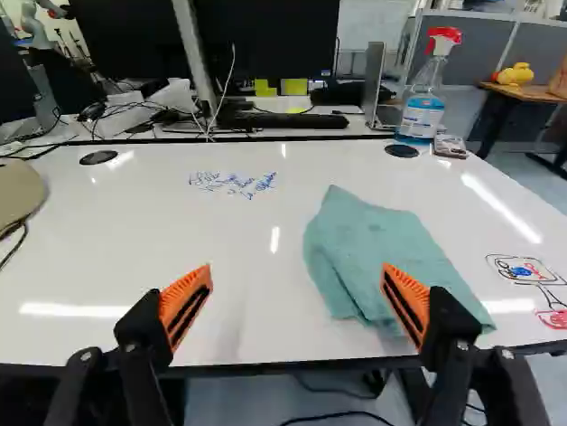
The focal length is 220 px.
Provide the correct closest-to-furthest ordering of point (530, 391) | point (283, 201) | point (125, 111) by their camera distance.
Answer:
point (530, 391) < point (283, 201) < point (125, 111)

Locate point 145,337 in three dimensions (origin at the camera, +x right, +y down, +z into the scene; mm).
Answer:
(-70, 63, 109)

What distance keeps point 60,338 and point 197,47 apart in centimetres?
54.4

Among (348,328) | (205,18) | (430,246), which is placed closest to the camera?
(348,328)

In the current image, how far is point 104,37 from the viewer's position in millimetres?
533

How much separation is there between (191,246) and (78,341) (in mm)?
143

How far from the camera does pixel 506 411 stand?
7.4 cm

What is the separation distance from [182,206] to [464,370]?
39.6cm

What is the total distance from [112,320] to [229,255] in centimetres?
13.5

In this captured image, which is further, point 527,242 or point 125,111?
point 125,111

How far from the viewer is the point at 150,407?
0.266 feet

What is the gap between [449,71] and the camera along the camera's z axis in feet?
5.403

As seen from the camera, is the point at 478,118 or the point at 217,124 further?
the point at 478,118

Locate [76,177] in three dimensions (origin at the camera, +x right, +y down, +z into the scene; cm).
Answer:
(-43.7, -7.4, 47.2)

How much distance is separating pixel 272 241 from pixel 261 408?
0.651 metres

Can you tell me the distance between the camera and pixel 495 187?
0.437 m

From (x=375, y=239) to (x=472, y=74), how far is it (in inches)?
89.22

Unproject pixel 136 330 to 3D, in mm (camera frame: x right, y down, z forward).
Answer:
(-73, 59, 108)

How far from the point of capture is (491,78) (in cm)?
171.5

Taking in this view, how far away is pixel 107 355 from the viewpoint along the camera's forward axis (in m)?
0.107

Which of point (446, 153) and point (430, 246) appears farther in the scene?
point (446, 153)

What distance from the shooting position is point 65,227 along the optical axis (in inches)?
13.25

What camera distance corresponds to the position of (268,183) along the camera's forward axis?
46.2 cm
